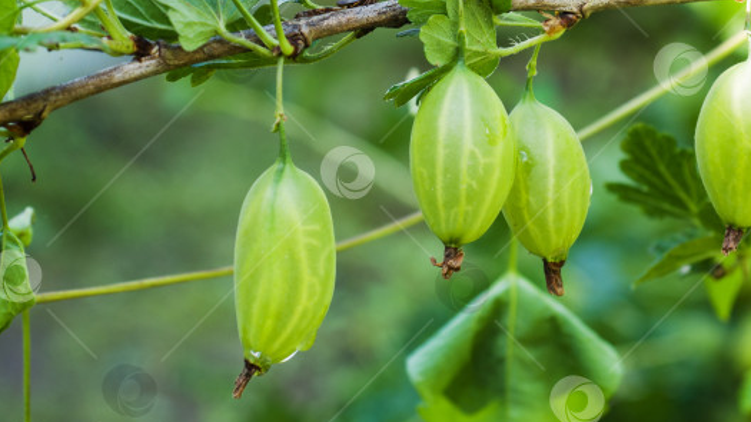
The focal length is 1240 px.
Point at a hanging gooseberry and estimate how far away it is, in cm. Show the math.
Pixel: (283, 266)
Edge pixels: (238, 395), (286, 146)
Span in the image = √((286 - 238)² + (395 - 146)²) = 254 px
True span ≈ 2.9 cm
Distance = focal length × true span / span in the image = 1240 × 2.9 / 254 = 14.2 cm
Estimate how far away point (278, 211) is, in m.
0.144
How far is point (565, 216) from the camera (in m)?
0.155
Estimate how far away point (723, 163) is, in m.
0.155
